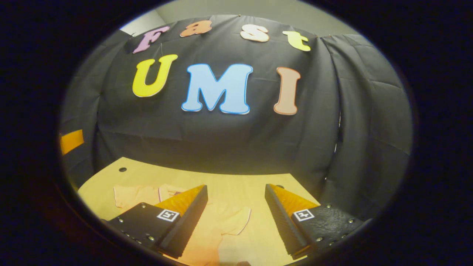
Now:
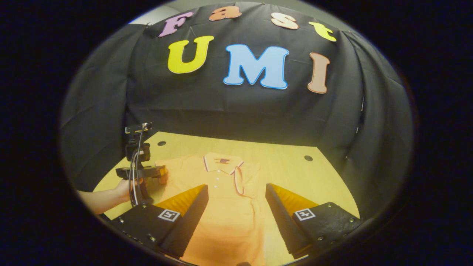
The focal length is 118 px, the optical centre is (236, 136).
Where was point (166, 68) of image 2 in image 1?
[130, 90]
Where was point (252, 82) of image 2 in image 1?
[210, 107]
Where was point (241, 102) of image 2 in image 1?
[199, 130]
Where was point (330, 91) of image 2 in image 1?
[301, 110]
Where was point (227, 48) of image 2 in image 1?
[188, 68]
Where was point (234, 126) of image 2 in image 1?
[193, 157]
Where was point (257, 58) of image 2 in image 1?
[217, 79]
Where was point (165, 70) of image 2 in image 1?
[130, 92]
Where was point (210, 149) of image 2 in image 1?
[167, 182]
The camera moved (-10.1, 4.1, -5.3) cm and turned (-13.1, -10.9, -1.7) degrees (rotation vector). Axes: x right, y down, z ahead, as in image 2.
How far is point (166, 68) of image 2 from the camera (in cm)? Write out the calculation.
In image 1: (130, 90)
Lens distortion: too large to triangulate
Depth ≈ 55.6 cm
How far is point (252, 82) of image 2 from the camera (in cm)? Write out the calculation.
In image 1: (210, 107)
Lens distortion: too large to triangulate
Depth ≈ 57.9 cm
